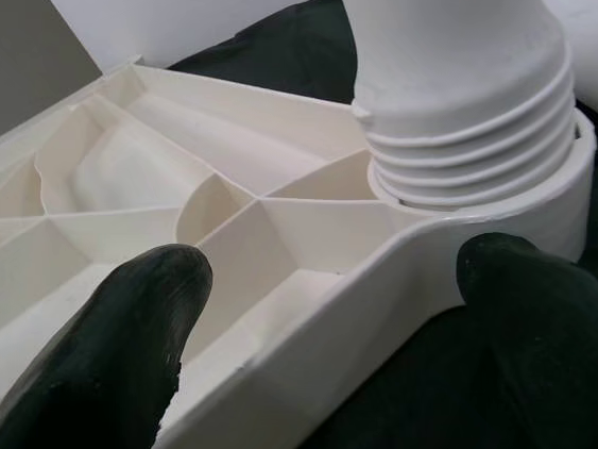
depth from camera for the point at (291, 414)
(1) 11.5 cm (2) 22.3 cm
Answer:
(1)
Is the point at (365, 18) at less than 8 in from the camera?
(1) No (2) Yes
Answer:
(2)
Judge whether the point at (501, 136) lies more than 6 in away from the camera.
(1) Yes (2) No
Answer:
(2)
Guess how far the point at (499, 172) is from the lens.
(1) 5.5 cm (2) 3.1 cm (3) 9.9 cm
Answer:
(3)
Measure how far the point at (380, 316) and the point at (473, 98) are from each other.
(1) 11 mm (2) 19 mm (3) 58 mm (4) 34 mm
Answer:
(3)
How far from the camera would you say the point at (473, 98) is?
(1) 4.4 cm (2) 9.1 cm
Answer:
(2)
